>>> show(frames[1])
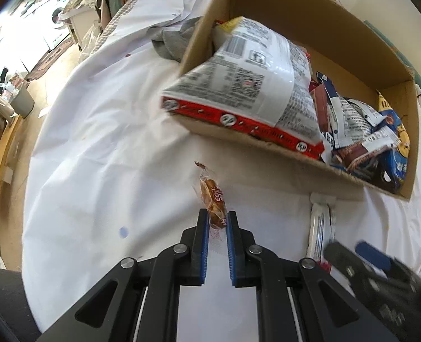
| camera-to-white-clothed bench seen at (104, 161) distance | 155 millimetres. |
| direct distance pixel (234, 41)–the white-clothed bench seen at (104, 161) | 160 millimetres. |
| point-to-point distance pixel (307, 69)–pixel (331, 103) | 65 millimetres. |
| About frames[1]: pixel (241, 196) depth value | 161 millimetres. |
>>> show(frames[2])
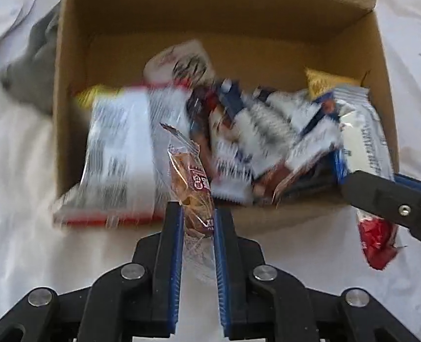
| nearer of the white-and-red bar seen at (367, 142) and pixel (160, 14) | The white-and-red bar seen at (367, 142). |
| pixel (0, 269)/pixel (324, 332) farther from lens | Pixel (0, 269). |
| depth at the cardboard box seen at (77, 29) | 209 millimetres. |
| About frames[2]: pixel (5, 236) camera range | 225 millimetres. |
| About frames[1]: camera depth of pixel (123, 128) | 174 millimetres. |
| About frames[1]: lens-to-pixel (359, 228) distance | 158 millimetres. |
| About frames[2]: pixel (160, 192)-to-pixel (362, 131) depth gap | 43 millimetres. |
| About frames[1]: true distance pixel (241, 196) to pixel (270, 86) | 110 millimetres. |
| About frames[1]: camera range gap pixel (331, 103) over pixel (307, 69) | 37 millimetres. |
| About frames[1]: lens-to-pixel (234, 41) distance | 70 millimetres. |
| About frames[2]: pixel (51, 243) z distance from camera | 235 millimetres. |
